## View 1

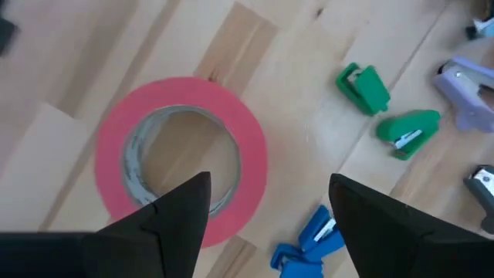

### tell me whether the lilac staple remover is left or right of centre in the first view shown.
right

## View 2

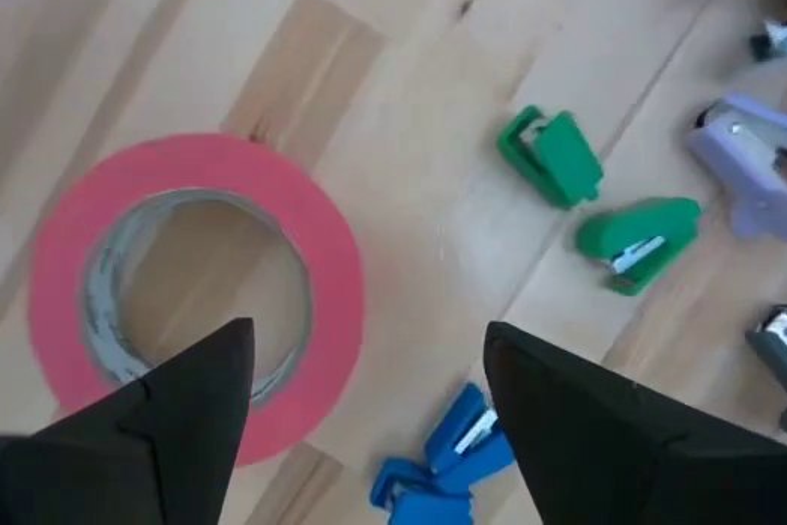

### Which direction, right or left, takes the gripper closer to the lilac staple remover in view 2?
right

